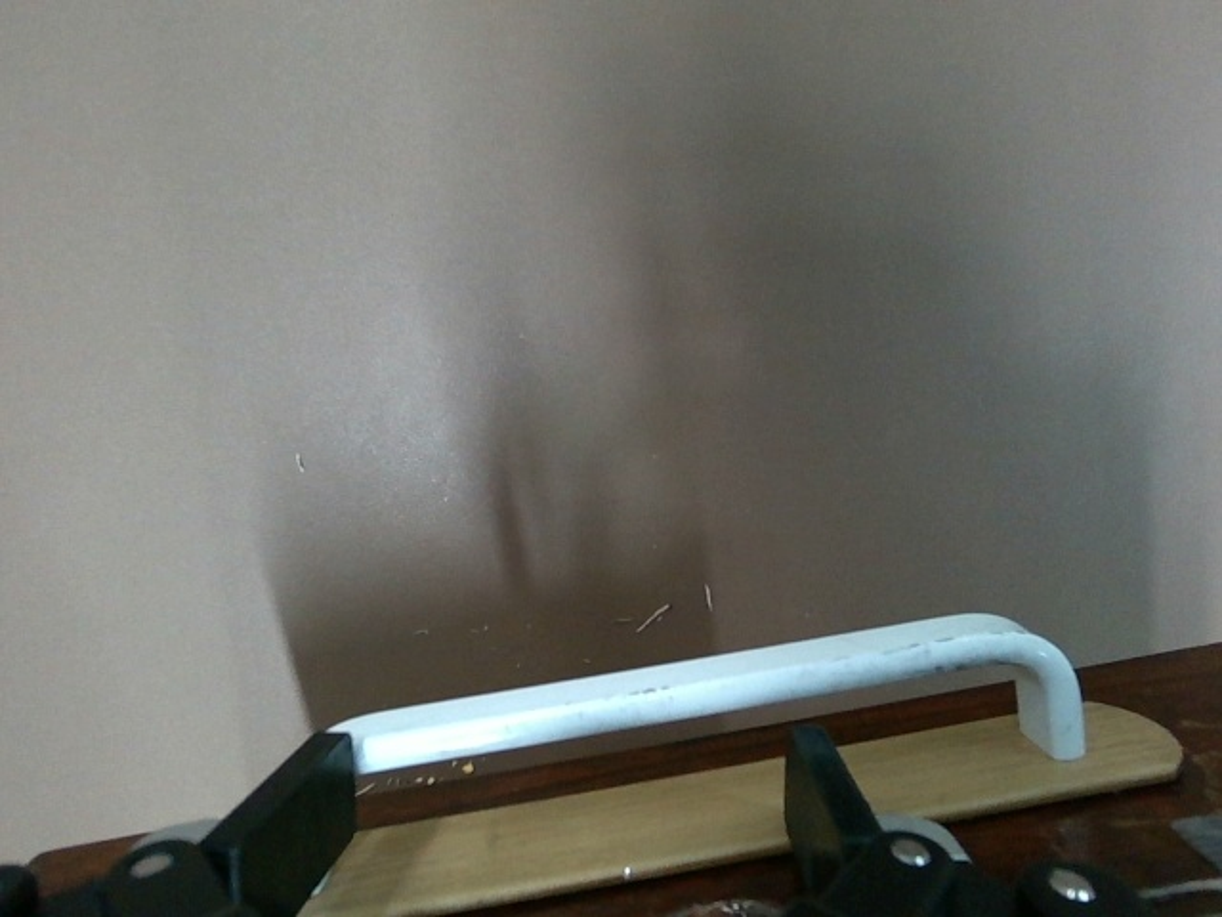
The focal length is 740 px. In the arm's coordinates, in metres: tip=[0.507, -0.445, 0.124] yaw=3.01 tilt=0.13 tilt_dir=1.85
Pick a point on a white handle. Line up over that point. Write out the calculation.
White handle: at (673, 692)
Where the gripper would land: (572, 551)
Gap right in the image ~ 0.022 m
Gap up in the image ~ 0.017 m (as if seen from straight overhead; perspective puts the point's pixel below the landing spot)
Image right, in the arm's axes = (cos(yaw), sin(yaw)) = (cos(3.01), sin(3.01)) = (-0.991, 0.131)
Image up, in the arm's axes = (-sin(yaw), cos(yaw)) = (-0.131, -0.991)
Move = gap right * image right + gap up * image up = 0.022 * (-0.991, 0.131) + 0.017 * (-0.131, -0.991) = (-0.024, -0.014) m
Target = tip + move = (0.507, -0.445) + (-0.024, -0.014) = (0.483, -0.459) m
Length of the move = sqrt((-0.024)**2 + (-0.014)**2) = 0.028 m
Lined up before moving (within 0.02 m)? 0.028 >= 0.02, so no
